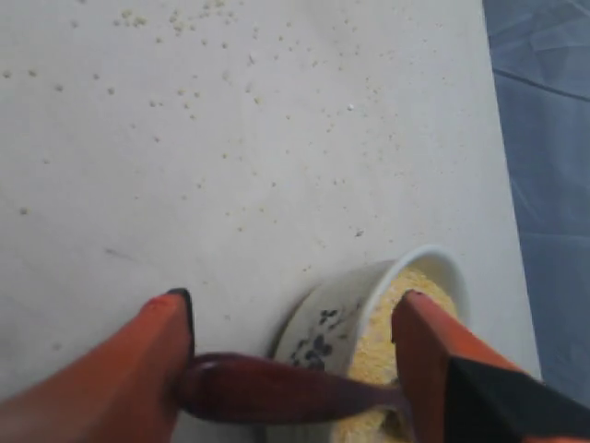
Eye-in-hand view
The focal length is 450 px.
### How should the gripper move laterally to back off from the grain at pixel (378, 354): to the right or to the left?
left

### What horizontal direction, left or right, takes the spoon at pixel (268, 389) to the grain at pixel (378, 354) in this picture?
right

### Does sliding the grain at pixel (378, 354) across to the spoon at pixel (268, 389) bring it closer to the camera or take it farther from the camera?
closer

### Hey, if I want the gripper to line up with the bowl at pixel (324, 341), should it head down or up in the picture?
down

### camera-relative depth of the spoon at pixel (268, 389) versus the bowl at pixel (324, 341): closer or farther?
closer

